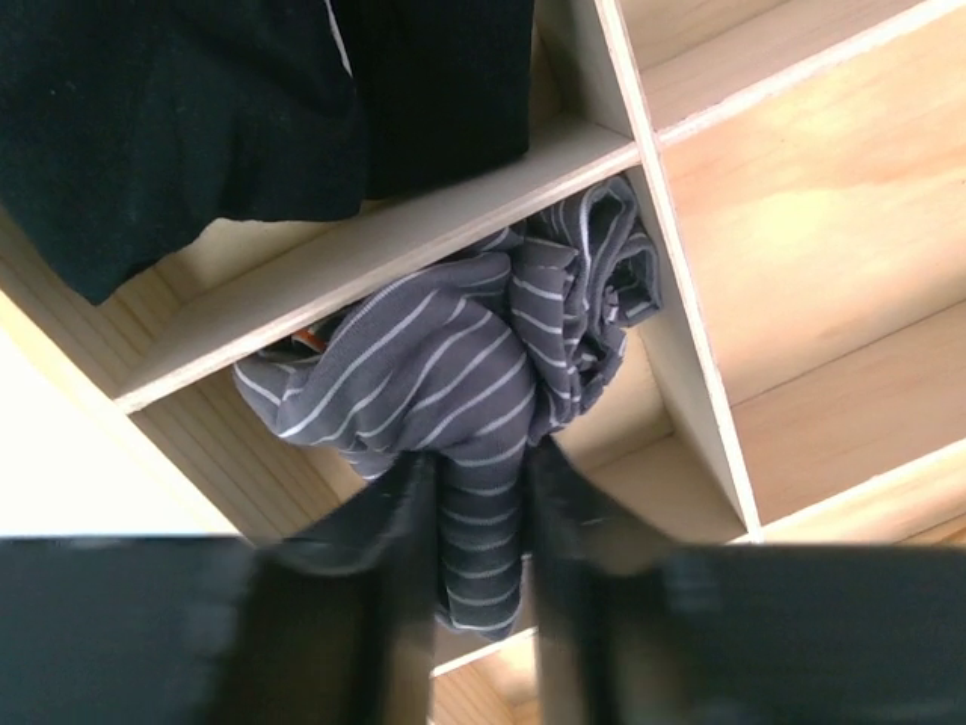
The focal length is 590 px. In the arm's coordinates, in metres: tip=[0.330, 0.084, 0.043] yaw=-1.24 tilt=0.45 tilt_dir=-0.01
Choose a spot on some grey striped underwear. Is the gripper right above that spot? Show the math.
Grey striped underwear: pixel (453, 370)
Spot straight below the gripper: (480, 431)
Gap right in the image ≈ -0.009 m
Gap up in the image ≈ 0.029 m
Image right, in the arm's axes = (cos(yaw), sin(yaw)) = (cos(-1.24), sin(-1.24)) = (0.325, -0.946)
Image up, in the arm's axes = (-sin(yaw), cos(yaw)) = (0.946, 0.325)
Move = gap right · image right + gap up · image up = -0.009 · (0.325, -0.946) + 0.029 · (0.946, 0.325) = (0.025, 0.018) m
Target = tip + move = (0.330, 0.084) + (0.025, 0.018) = (0.355, 0.102) m
Length of the move = √(0.025² + 0.018²) = 0.031 m
Lined up (within 0.02 m)? 0.031 ≥ 0.02, so no
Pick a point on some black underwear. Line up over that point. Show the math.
Black underwear: pixel (151, 106)
Spot straight below the gripper: (480, 431)
Gap right in the image ≈ -0.051 m
Gap up in the image ≈ 0.078 m
Image right, in the arm's axes = (cos(yaw), sin(yaw)) = (cos(-1.24), sin(-1.24)) = (0.325, -0.946)
Image up, in the arm's axes = (-sin(yaw), cos(yaw)) = (0.946, 0.325)
Move = gap right · image right + gap up · image up = -0.051 · (0.325, -0.946) + 0.078 · (0.946, 0.325) = (0.057, 0.074) m
Target = tip + move = (0.330, 0.084) + (0.057, 0.074) = (0.387, 0.158) m
Length of the move = √(0.057² + 0.074²) = 0.093 m
Lined up to begin with (within 0.02 m)? 0.093 ≥ 0.02, so no
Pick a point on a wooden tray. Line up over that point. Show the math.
Wooden tray: pixel (378, 242)
Spot straight below the gripper: (480, 431)
Gap right in the image ≈ -0.022 m
Gap up in the image ≈ 0.051 m
Image right, in the arm's axes = (cos(yaw), sin(yaw)) = (cos(-1.24), sin(-1.24)) = (0.325, -0.946)
Image up, in the arm's axes = (-sin(yaw), cos(yaw)) = (0.946, 0.325)
Move = gap right · image right + gap up · image up = -0.022 · (0.325, -0.946) + 0.051 · (0.946, 0.325) = (0.041, 0.037) m
Target = tip + move = (0.330, 0.084) + (0.041, 0.037) = (0.371, 0.121) m
Length of the move = √(0.041² + 0.037²) = 0.055 m
Lined up to begin with (within 0.02 m)? 0.055 ≥ 0.02, so no
